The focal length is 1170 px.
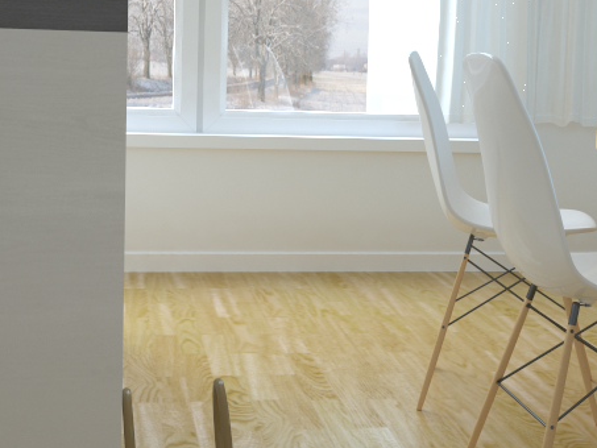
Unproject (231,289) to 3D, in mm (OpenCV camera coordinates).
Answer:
(-248, 240, 4330)

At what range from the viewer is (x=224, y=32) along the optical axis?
459cm

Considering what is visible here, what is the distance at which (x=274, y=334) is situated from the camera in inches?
145

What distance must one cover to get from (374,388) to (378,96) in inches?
73.7

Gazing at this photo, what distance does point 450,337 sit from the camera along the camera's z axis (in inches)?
146

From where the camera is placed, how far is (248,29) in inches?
182

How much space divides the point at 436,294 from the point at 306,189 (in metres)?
0.70

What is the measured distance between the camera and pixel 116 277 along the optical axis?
1.14m

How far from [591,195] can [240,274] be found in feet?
4.93

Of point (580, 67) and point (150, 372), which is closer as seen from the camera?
point (150, 372)

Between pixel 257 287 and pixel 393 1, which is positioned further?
pixel 393 1

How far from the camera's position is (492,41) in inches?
180

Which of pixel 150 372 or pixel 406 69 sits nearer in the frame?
pixel 150 372

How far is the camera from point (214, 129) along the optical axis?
182 inches

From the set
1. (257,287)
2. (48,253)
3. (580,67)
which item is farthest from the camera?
(580,67)

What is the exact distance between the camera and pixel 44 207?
3.68 feet

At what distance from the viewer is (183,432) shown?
2.74 metres

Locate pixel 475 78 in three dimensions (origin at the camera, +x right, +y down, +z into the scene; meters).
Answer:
(0.35, -0.29, 2.27)

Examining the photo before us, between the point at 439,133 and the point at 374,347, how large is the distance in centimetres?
74

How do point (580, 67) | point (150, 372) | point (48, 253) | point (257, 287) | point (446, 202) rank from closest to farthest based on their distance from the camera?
point (48, 253) < point (446, 202) < point (150, 372) < point (257, 287) < point (580, 67)

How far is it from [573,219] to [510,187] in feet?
3.09

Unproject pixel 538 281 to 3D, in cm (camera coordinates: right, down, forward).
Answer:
(46, 11, 226)

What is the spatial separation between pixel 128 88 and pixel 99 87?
3.52 metres
